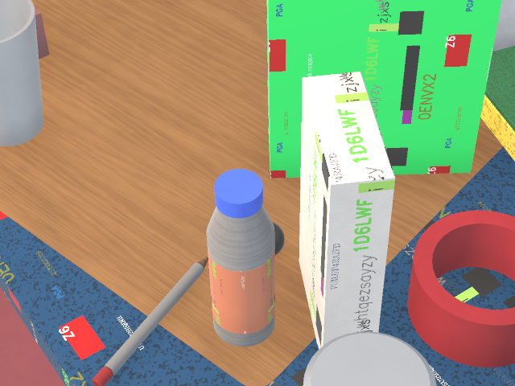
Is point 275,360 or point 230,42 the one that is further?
point 230,42

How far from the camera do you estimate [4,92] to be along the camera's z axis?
2.746 feet

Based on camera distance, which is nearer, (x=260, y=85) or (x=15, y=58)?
(x=15, y=58)

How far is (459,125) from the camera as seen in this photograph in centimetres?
81.7

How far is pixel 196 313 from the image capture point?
2.507ft

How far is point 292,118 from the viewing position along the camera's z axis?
80.8cm

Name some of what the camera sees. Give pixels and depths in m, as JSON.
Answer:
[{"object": "pen", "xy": [149, 324], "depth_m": 0.747}, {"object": "box", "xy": [343, 206], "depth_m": 0.615}]

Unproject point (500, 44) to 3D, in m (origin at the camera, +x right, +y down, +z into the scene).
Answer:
(0.212, -0.130, 0.934)

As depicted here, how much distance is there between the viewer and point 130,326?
2.484ft

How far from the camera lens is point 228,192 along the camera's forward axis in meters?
0.655

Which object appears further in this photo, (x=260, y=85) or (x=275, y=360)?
(x=260, y=85)

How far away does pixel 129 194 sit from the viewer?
2.776ft

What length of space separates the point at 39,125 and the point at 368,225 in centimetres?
36.7

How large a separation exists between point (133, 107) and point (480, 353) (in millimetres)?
372

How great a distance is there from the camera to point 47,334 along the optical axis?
29.66 inches

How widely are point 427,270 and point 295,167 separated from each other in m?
0.165

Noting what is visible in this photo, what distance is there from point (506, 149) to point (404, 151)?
93 mm

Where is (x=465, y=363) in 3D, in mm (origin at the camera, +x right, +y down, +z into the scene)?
(142, 117, 730)
